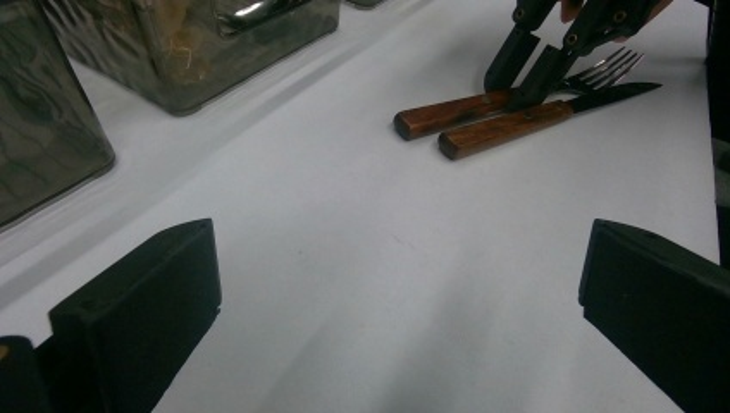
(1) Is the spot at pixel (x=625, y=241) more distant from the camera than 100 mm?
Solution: no
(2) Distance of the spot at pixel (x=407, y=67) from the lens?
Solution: About 25.9 cm from the camera.
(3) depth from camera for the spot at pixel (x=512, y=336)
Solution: Close to 13.9 cm.
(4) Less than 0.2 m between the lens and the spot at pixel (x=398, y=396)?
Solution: yes
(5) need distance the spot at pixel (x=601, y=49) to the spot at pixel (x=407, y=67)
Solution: Around 18.5 cm, point to point.
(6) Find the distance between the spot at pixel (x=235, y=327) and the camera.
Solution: The spot at pixel (x=235, y=327) sits about 13.0 cm away.
